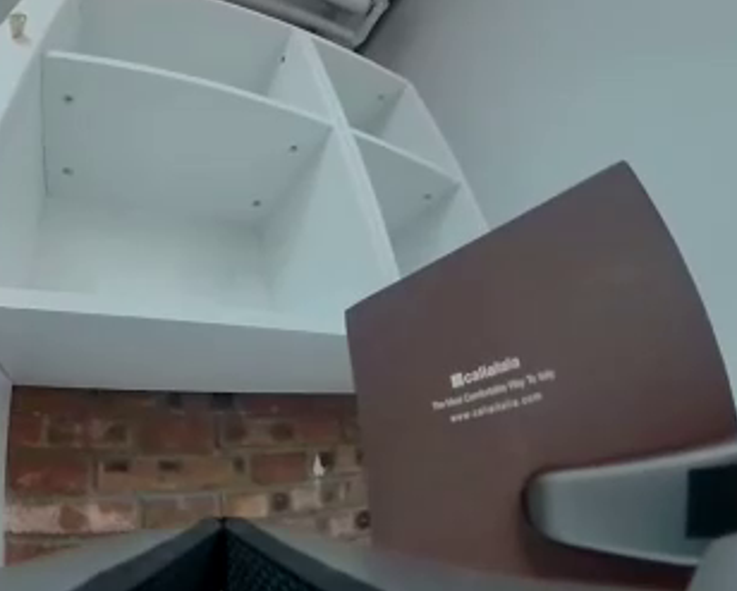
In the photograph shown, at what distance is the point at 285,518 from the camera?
51.0 cm

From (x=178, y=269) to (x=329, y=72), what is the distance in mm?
531

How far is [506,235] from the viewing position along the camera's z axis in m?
0.176

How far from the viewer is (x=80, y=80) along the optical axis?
299 millimetres

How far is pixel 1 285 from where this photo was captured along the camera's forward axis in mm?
214

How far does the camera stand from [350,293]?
0.442 m

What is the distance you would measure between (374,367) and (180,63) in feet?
2.344

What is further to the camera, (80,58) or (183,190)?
(183,190)

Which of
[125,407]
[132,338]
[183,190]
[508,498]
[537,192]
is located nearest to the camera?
[508,498]

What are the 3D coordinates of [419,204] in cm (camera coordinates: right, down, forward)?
(10.1, -17.1, 72.4)

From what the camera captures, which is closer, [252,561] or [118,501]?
[252,561]

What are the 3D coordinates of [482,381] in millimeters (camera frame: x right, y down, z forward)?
(50, 35, 161)

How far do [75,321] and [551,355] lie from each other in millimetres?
273

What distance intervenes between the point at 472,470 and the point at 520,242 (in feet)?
0.322

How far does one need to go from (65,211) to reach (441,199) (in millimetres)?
658

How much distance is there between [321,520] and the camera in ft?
1.808

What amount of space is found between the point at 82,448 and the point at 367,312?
432mm

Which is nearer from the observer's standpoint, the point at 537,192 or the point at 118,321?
the point at 118,321

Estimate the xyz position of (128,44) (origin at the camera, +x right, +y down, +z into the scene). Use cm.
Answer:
(-38.9, -49.2, 50.5)

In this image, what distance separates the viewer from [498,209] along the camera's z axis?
105.0cm

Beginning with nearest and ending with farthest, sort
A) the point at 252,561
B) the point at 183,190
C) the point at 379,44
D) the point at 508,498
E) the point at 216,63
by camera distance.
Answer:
the point at 252,561, the point at 508,498, the point at 183,190, the point at 216,63, the point at 379,44

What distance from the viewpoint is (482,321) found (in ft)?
0.556

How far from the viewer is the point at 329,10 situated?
48.53 inches
